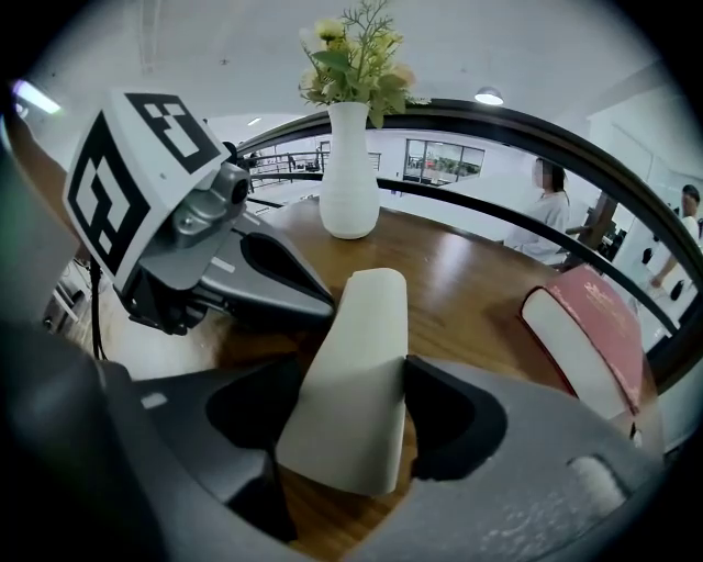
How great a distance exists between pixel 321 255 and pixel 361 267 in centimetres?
6.8

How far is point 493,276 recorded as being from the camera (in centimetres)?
20.1

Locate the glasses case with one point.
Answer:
[369,314]

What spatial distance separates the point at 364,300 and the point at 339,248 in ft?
0.52

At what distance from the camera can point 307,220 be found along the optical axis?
36.0 centimetres

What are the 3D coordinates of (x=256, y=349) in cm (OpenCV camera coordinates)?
(-8.4, 6.5, 12.8)

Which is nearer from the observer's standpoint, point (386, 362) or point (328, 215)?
point (386, 362)

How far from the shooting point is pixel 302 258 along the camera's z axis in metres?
0.14

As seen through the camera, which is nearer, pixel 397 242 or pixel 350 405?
pixel 350 405

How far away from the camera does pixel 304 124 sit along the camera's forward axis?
489 millimetres

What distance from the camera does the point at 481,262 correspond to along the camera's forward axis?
0.740 feet

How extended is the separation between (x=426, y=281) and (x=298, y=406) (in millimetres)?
185

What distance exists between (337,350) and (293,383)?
3.2cm

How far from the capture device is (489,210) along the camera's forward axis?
1.072 feet

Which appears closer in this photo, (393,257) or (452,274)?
(452,274)

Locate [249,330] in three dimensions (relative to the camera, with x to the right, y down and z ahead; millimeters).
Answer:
(-99, 54, 143)

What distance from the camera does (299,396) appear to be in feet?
0.27

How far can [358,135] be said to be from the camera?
191 millimetres
